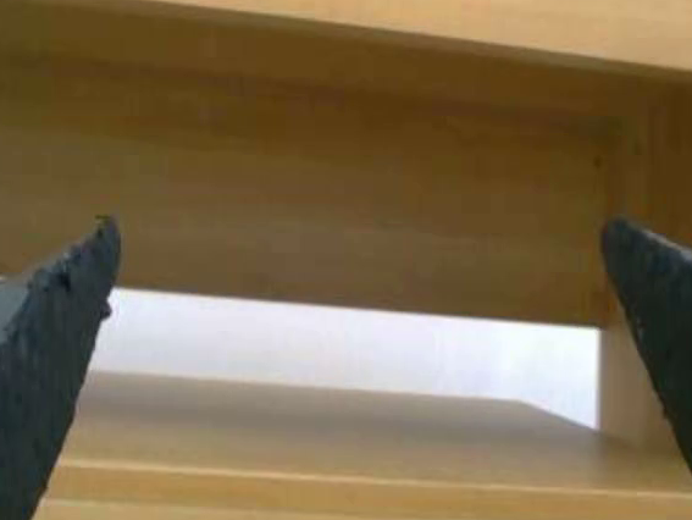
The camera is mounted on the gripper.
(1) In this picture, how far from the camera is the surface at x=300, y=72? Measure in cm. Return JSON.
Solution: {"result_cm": 67.4}
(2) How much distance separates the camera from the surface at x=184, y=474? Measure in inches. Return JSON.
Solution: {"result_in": 13.7}
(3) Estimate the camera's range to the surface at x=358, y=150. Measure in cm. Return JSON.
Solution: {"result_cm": 70.8}
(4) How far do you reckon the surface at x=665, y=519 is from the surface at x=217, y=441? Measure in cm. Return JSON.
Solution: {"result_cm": 30.6}
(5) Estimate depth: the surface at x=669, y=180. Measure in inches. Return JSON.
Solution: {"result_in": 25.0}
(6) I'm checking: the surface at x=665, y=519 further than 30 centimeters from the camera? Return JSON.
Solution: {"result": true}
